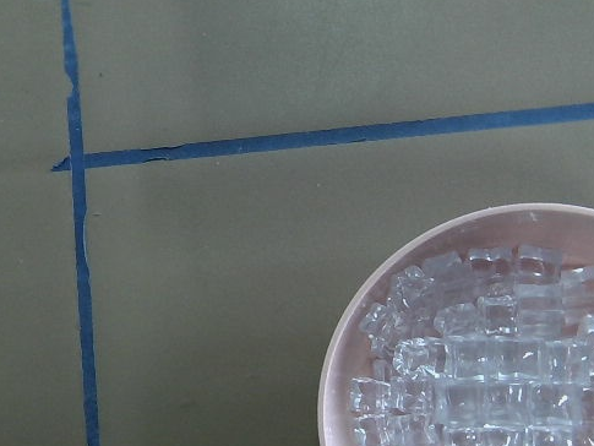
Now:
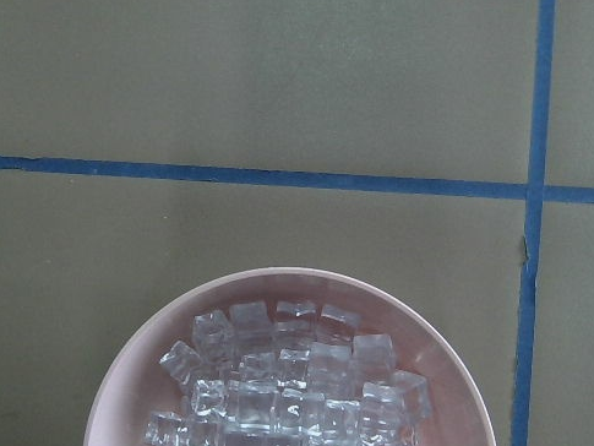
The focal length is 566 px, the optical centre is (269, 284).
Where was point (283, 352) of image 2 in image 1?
[481, 300]
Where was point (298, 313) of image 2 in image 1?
[490, 258]
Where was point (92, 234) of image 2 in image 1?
[247, 213]
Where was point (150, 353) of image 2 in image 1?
[354, 319]
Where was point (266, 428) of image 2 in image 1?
[481, 378]
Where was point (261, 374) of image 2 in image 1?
[464, 325]
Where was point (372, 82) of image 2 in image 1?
[518, 12]
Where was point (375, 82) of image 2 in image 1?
[521, 11]
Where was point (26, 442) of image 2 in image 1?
[211, 430]
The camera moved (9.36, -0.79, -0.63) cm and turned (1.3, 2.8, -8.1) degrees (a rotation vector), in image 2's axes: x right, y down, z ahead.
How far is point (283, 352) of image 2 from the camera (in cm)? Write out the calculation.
Same point in image 1: (481, 300)
Lens distortion: small
Corrected for the turn = (481, 300) rotated by (-1.3, -2.8, 8.1) degrees = (445, 340)
Parallax in x = 445 - 283 = 162 px
Pixels from centre = 445 - 269 = 176 px
Depth = (focal length * move right - pixels from centre * move ahead) / parallax = (566 * 9.36 - 176 * (-0.63)) / 162 = (5297.76 - (-110.88)) / 162 = 5408.64 / 162 = 33.4 cm
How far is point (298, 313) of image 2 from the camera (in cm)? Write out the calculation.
Same point in image 1: (490, 258)
Lens distortion: small
Corrected for the turn = (490, 258) rotated by (-1.3, -2.8, 8.1) degrees = (459, 300)
Parallax in x = 459 - 298 = 161 px
Pixels from centre = 459 - 269 = 190 px
Depth = (focal length * move right - pixels from centre * move ahead) / parallax = (566 * 9.36 - 190 * (-0.63)) / 161 = (5297.76 - (-119.7)) / 161 = 5417.46 / 161 = 33.6 cm
